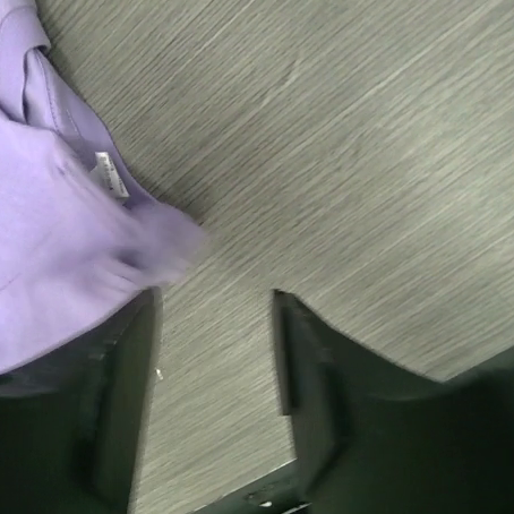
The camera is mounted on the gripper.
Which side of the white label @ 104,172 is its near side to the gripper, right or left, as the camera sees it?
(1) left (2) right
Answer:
2
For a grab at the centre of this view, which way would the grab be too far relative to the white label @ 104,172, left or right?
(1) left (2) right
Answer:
2
